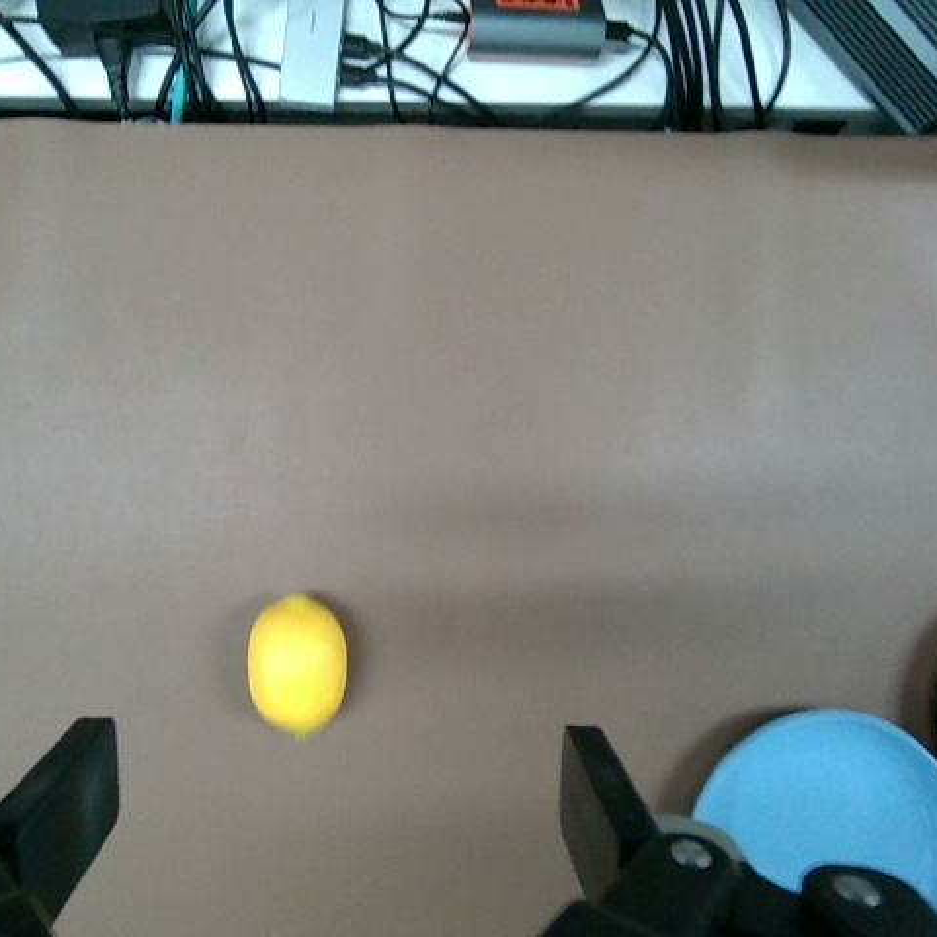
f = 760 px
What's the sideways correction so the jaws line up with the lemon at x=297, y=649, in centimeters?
4.6 cm to the left.

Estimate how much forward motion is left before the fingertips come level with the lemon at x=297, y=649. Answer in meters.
0.291 m.

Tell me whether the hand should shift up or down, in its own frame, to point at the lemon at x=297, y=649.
Down.

